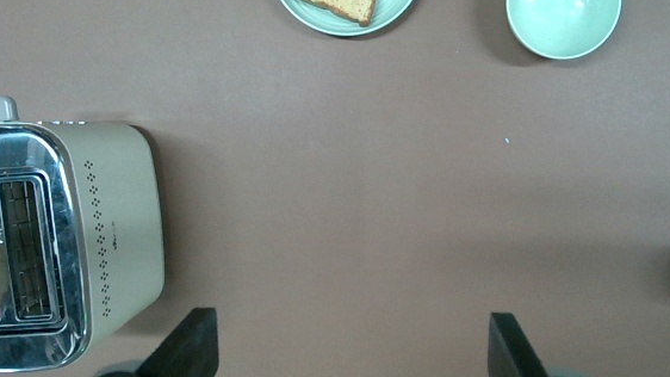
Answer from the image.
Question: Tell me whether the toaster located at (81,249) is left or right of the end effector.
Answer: left

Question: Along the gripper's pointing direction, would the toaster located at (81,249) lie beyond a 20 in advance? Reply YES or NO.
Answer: NO

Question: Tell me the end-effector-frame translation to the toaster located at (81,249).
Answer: 11.5 in left / 2.0 in down / 11.5 in forward

